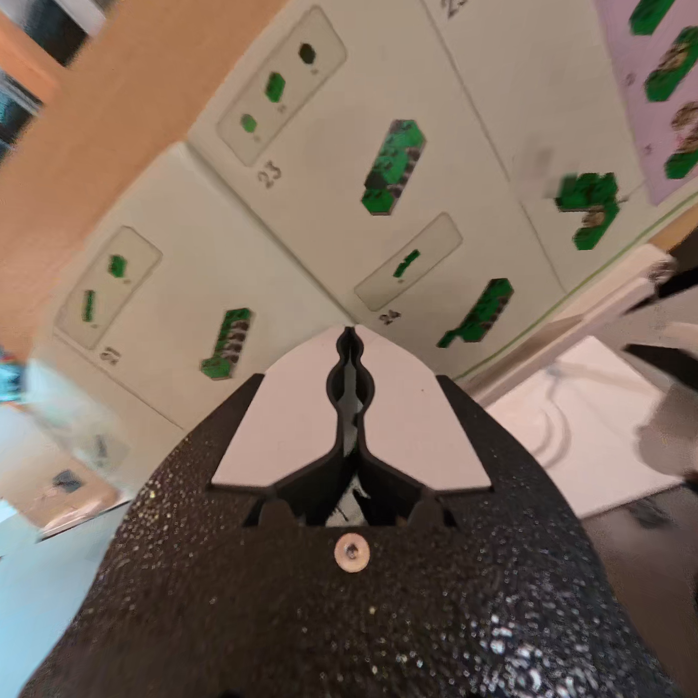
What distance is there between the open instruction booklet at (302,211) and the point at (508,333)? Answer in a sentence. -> The distance separating the open instruction booklet at (302,211) and the point at (508,333) is roughly 12.7cm.
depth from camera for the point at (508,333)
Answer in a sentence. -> The point at (508,333) has a depth from the camera of 16.5cm.
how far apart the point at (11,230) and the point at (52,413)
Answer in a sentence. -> The direct distance between the point at (11,230) and the point at (52,413) works out to 8.3cm.
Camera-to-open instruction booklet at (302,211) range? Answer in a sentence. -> Measured from the camera, the open instruction booklet at (302,211) is 12.5cm away.
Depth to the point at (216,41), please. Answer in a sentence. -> The point at (216,41) lies at roughly 10.3cm from the camera.
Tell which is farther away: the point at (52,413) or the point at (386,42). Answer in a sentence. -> Between the point at (52,413) and the point at (386,42), the greater distance from the camera belongs to the point at (52,413).
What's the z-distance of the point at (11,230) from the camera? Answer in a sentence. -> The z-distance from the camera to the point at (11,230) is 11.6cm.
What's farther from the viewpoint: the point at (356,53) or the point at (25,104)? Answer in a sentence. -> From the camera's viewpoint, the farther of the point at (356,53) and the point at (25,104) is the point at (25,104).
